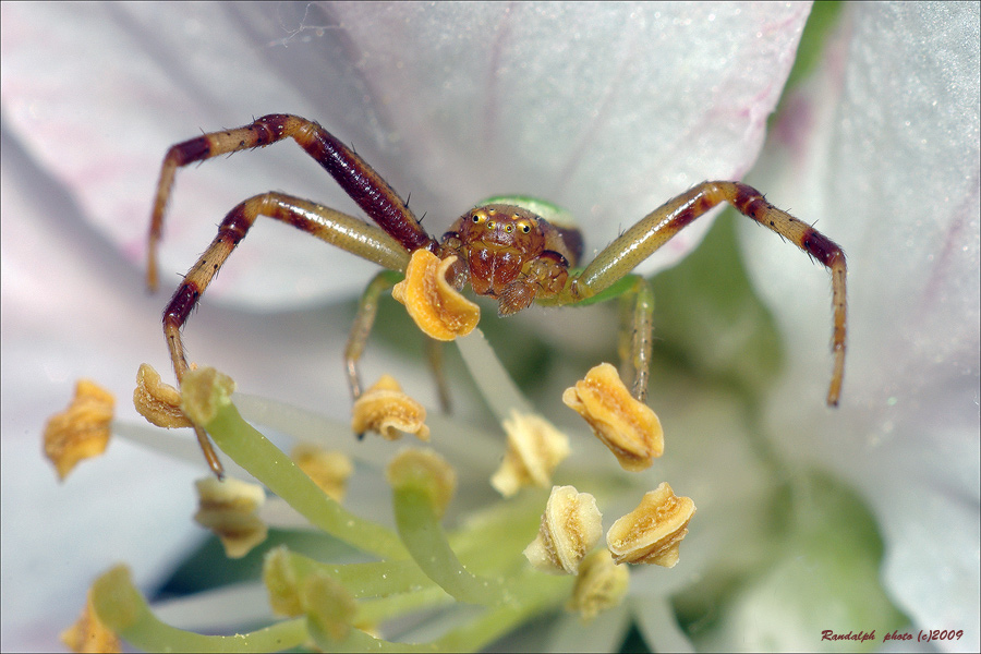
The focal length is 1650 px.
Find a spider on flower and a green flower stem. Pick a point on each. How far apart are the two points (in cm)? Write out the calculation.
Spider on flower: pixel (474, 240), depth ≈ 2.5 cm
Green flower stem: pixel (295, 484), depth ≈ 2.3 cm
Offset in the image plane ≈ 0.4 cm
Depth offset = 2.5 - 2.3 = 0.2 cm
Straight-line distance = √(offset in the image plane² + depth offset²) = √(0.4² + 0.2²) = 0.4 cm
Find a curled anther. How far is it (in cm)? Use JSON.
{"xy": [617, 418], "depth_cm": 2.3}
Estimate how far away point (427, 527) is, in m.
0.02
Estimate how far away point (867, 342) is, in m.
0.03
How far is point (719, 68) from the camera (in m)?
0.02
